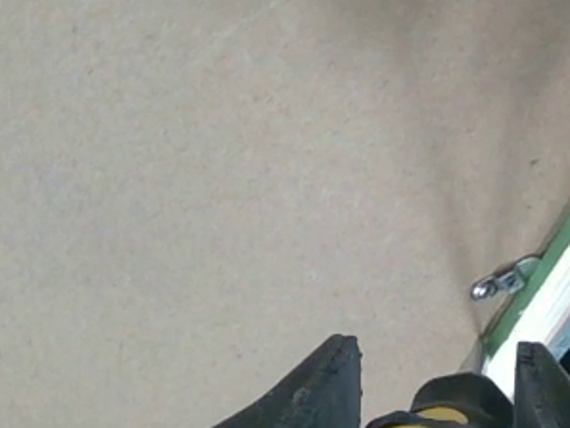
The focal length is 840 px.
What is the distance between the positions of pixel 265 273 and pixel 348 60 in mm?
69

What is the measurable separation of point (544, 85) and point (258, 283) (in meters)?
0.095

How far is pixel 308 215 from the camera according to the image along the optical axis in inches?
8.74

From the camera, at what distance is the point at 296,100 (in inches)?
7.91

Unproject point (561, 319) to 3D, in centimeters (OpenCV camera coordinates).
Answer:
(8.2, 3.1, 23.7)

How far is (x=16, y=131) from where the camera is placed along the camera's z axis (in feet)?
0.681

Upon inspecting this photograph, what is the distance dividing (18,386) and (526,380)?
0.615ft

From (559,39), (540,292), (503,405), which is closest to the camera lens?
(503,405)

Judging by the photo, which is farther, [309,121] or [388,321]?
[388,321]

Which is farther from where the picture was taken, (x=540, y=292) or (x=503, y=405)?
(x=540, y=292)

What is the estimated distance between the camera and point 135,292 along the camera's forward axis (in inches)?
9.41

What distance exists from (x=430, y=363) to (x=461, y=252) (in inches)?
1.88

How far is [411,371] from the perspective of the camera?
0.262 meters

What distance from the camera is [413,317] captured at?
9.69 inches

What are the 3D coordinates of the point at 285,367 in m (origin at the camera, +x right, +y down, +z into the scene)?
(0.001, 0.047, 0.259)

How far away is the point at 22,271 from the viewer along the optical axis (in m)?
0.234

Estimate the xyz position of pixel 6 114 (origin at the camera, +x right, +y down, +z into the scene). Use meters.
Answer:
(-0.060, -0.022, 0.205)

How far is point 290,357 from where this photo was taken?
257 millimetres

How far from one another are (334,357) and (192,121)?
93 mm

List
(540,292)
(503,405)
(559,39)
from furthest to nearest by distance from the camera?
1. (540,292)
2. (559,39)
3. (503,405)

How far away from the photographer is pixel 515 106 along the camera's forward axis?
0.201 m

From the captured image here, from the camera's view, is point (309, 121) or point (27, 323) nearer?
point (309, 121)
